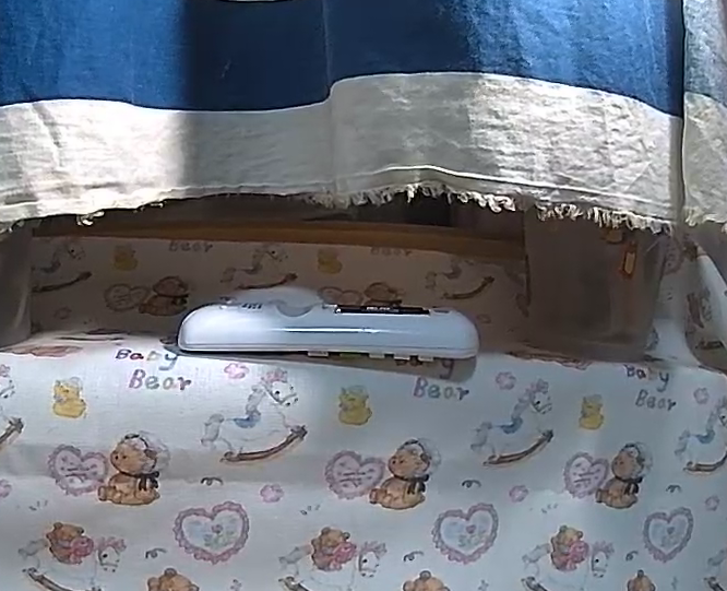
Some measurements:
- the white remote at pixel (328, 330) camera range (cm): 30.5
- line length pixel (228, 484) to the white remote at pixel (328, 330) (cm): 8.6
- distance camera to pixel (413, 526) (cm): 32.4
- range pixel (413, 526) to pixel (617, 576) (cm): 12.4
- pixel (357, 499) camera depth (cm): 31.5
- pixel (688, 521) vs pixel (228, 484) farther: pixel (688, 521)
- farther-by pixel (528, 526) vs pixel (544, 129) (cm): 7.3
